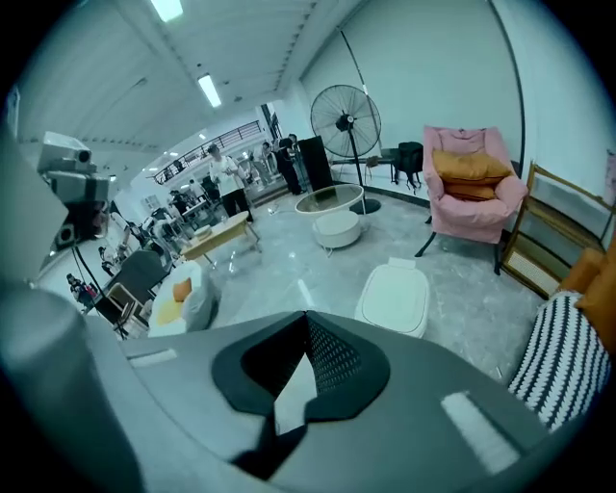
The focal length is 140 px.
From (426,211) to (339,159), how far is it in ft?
7.773

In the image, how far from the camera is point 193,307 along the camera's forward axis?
0.902 m

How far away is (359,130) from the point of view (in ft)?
4.262

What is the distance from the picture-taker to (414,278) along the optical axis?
1.412ft

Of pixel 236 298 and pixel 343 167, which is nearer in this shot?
pixel 236 298

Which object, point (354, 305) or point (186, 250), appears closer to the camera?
point (354, 305)

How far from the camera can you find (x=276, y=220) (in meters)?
2.484

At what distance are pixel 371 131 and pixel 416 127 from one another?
56.4 centimetres

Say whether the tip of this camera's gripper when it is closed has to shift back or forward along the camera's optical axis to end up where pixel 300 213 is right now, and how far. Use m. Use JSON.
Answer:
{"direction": "forward", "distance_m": 1.026}

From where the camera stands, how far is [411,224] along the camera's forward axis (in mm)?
1257

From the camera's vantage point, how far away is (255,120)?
5465mm

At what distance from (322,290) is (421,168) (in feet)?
5.421

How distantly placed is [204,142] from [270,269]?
24.663 feet

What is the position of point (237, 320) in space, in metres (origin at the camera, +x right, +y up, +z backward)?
(-0.561, -0.636, -1.016)

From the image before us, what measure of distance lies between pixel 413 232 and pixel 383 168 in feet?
3.806

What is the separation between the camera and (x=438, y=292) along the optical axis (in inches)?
26.74

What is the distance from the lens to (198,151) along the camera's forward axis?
5.158 metres

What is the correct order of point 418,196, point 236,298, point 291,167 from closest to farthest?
point 236,298 < point 418,196 < point 291,167

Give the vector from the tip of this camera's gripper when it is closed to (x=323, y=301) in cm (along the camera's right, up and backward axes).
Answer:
(12.2, -36.0, -83.3)

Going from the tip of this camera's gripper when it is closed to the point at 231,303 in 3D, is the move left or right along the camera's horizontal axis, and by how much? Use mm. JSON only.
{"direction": "left", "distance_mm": 685}

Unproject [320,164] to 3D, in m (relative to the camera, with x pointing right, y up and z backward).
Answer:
(0.232, 1.286, -2.244)

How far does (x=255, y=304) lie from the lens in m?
1.101

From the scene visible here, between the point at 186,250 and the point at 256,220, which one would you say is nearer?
the point at 186,250

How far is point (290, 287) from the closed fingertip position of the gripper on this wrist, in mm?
1097

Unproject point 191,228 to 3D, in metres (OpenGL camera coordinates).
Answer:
(-3.660, 0.397, -3.854)

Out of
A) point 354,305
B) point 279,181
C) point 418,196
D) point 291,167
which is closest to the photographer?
point 354,305

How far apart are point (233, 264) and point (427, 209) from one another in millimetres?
2463
